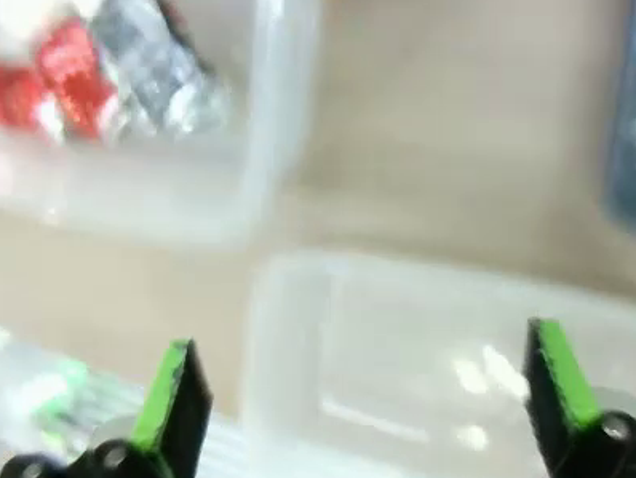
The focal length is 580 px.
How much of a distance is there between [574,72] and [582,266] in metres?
0.149

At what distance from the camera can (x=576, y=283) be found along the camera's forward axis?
0.424 meters

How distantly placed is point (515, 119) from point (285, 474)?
407 millimetres

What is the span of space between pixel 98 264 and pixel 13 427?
1.256ft

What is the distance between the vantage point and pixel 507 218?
0.432 metres

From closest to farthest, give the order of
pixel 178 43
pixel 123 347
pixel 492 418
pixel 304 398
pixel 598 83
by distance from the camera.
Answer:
pixel 178 43, pixel 598 83, pixel 492 418, pixel 304 398, pixel 123 347

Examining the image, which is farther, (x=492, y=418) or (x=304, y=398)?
(x=304, y=398)

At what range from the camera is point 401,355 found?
488mm

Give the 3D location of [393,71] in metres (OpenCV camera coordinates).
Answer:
(0.059, -0.131, 0.439)

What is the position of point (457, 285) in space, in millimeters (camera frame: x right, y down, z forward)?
(112, 38, 458)

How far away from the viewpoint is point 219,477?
771mm

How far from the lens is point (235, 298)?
534 millimetres

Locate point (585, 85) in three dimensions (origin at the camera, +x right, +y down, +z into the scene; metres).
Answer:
(0.199, -0.113, 0.389)

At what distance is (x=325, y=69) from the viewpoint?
45.8 cm

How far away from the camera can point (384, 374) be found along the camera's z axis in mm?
498

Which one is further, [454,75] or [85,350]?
[85,350]

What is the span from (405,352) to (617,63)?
0.292 m

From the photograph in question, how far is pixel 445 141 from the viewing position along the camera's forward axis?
1.433 ft

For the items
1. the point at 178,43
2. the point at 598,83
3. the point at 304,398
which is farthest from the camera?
the point at 304,398

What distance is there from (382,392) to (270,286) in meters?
0.137

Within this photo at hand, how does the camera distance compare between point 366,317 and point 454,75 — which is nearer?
point 454,75

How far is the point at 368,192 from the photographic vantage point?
1.535 ft

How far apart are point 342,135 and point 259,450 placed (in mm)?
325
